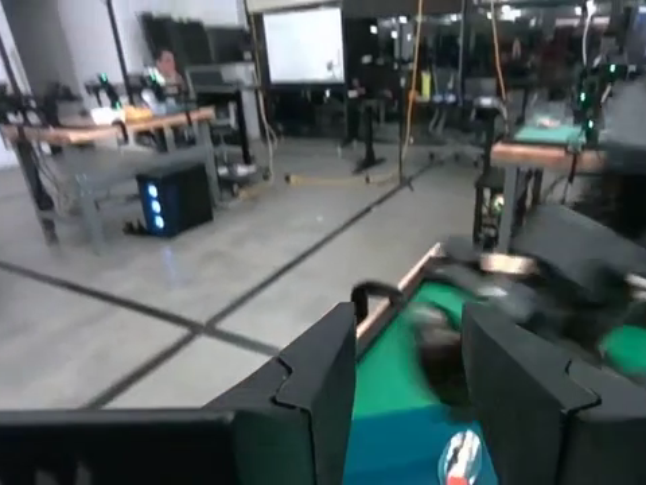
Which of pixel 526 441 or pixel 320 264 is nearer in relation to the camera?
pixel 526 441

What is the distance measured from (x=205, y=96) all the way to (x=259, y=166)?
1.010 metres

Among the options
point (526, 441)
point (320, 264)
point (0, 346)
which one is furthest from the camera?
point (320, 264)

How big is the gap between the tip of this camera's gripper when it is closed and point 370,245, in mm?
2786

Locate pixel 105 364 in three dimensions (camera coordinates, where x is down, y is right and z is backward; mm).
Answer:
(524, -927, -1966)

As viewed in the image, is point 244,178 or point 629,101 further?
point 244,178

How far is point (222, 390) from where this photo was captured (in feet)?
5.772

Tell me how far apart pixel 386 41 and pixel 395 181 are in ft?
5.087

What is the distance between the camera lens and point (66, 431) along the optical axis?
38 mm

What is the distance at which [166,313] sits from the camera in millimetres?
2305

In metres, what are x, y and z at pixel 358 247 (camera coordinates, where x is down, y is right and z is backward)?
(0.031, 0.241, -2.868)

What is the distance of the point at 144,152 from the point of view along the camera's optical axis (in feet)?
11.217

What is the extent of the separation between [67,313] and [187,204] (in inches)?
44.26

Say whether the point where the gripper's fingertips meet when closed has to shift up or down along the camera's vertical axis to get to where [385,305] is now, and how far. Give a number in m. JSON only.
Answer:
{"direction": "down", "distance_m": 0.088}

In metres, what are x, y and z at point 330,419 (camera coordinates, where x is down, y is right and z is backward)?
(0.029, 0.001, -0.072)

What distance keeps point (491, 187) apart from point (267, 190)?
7.109ft

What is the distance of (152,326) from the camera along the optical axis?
2.201m

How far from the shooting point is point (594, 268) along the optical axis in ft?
0.718

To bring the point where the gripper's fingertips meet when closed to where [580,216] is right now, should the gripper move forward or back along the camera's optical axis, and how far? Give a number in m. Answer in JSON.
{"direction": "forward", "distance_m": 0.118}

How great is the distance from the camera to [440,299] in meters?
0.764

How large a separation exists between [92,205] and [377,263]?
187.1 cm

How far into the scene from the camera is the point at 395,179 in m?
4.197

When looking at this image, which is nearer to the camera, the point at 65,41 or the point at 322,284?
the point at 322,284

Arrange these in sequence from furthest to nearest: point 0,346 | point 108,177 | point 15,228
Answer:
point 15,228
point 108,177
point 0,346

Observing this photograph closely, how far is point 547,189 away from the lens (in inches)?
106.86

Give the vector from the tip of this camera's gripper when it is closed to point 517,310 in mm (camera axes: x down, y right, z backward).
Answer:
(18, 88, -128)

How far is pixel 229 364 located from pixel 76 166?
183.7cm
